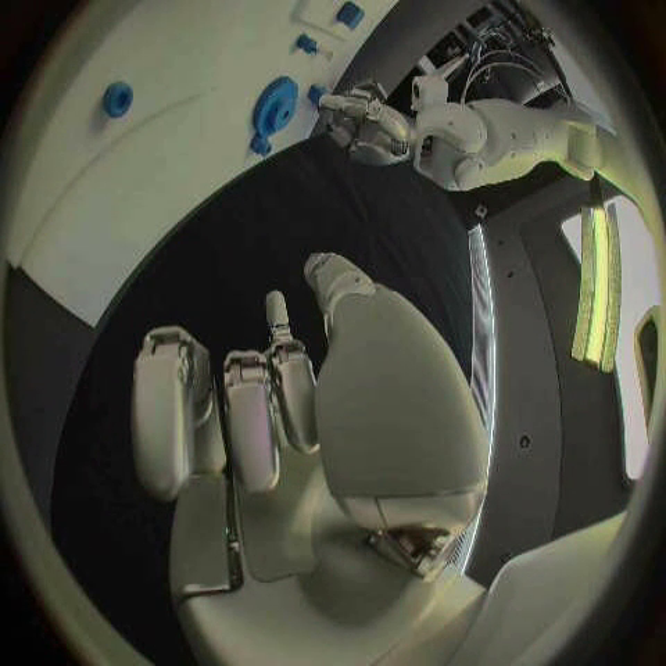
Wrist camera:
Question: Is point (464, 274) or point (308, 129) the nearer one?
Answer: point (308, 129)

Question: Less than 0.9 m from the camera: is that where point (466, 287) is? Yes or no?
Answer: No.

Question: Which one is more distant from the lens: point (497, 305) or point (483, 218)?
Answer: point (483, 218)

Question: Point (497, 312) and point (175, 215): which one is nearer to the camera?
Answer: point (175, 215)

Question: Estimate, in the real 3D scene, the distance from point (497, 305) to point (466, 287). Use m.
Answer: 0.4

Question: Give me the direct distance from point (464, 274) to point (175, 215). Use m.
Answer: 2.2

